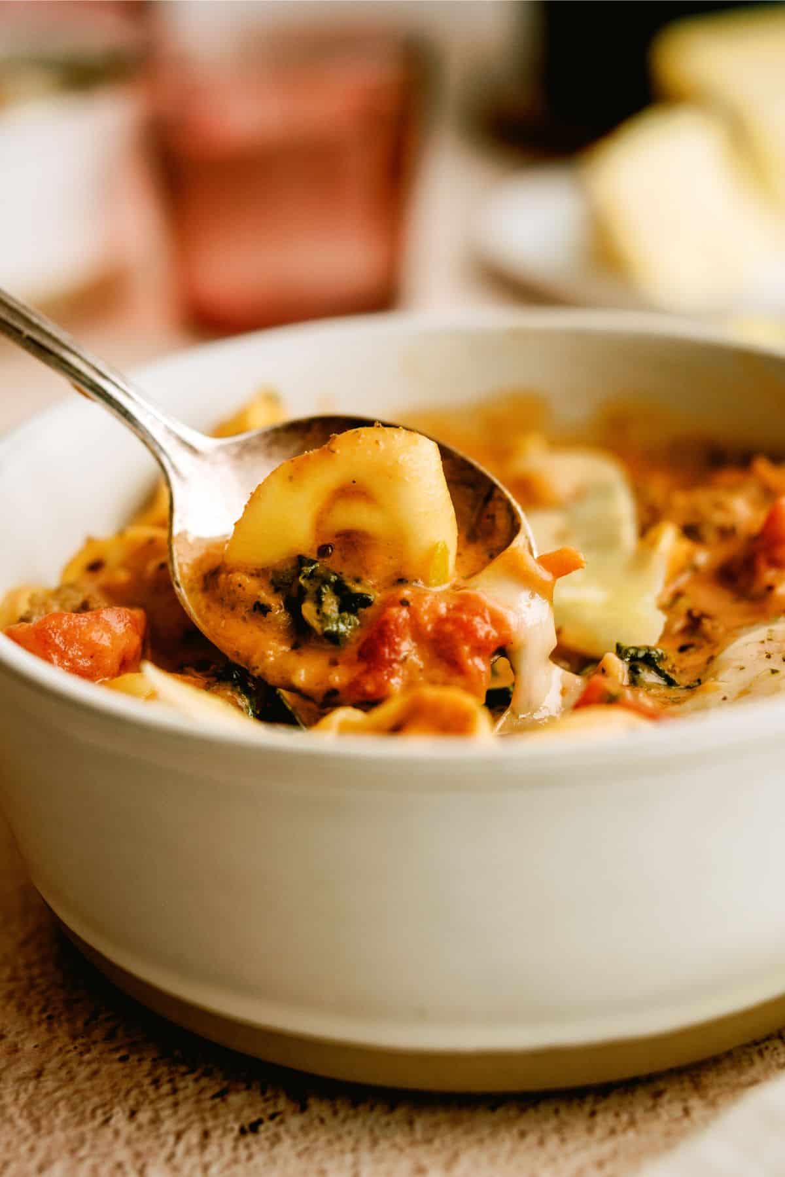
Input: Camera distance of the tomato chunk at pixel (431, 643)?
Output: Roughly 11.8 in
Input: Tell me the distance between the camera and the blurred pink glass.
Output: Roughly 21.0 in
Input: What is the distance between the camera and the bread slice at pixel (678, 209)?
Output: Roughly 21.2 in
